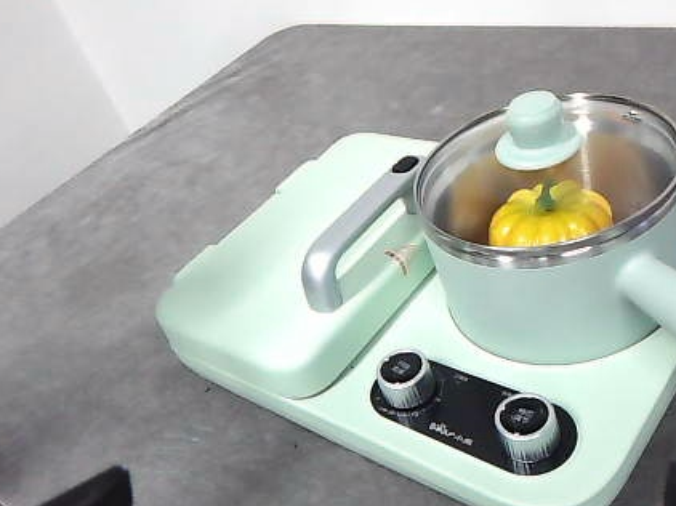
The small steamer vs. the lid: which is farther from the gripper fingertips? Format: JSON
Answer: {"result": "lid"}
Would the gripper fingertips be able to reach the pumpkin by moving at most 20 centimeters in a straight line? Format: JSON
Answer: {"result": false}
